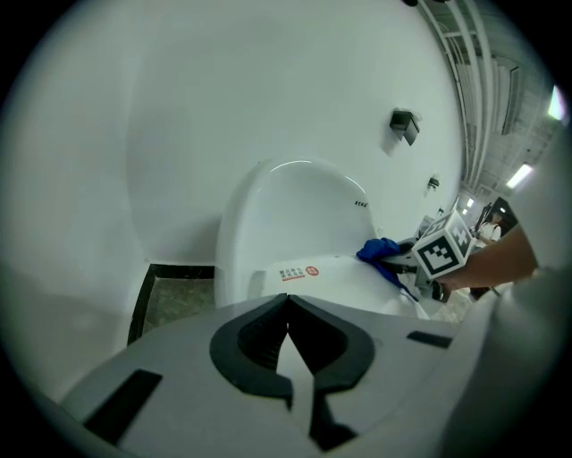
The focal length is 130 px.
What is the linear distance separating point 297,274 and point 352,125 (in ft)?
2.094

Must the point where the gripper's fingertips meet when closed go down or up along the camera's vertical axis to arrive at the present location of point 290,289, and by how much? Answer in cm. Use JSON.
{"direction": "down", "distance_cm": 2.8}

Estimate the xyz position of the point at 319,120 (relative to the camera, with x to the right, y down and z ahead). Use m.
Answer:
(0.127, -0.408, 0.414)

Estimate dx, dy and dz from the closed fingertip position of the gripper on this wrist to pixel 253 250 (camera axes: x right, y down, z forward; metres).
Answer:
(-0.052, -0.025, 0.071)

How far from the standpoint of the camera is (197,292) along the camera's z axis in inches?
20.21

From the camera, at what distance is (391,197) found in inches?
32.15

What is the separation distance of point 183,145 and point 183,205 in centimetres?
19.9

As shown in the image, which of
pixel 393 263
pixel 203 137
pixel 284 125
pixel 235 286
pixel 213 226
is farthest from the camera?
pixel 213 226

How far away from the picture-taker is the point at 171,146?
0.299 meters

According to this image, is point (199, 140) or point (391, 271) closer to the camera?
point (391, 271)

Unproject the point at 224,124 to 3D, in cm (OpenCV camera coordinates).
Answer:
(-18.5, -32.1, 33.1)

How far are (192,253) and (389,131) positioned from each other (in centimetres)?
114.2

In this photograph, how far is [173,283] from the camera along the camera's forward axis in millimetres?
497

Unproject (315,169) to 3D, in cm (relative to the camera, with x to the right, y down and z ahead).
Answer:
(5.5, -11.1, 23.3)

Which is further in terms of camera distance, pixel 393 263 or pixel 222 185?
pixel 222 185

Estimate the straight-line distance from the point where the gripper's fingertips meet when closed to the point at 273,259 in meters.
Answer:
0.103

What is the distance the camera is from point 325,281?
0.201m

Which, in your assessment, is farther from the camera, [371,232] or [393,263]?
[371,232]

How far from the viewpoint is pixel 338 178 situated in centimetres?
27.1

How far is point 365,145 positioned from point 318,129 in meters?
0.282

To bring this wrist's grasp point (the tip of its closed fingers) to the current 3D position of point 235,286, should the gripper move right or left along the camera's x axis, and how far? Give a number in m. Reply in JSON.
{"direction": "left", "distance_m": 0.066}

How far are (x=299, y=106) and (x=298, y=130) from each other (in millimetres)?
86

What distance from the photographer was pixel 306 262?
0.733 feet

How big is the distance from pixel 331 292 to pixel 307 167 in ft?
0.690

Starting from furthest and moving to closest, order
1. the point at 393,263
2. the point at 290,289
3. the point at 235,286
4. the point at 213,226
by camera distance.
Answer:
the point at 213,226 > the point at 393,263 > the point at 290,289 > the point at 235,286

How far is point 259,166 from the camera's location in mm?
193

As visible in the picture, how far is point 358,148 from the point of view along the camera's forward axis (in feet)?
1.743
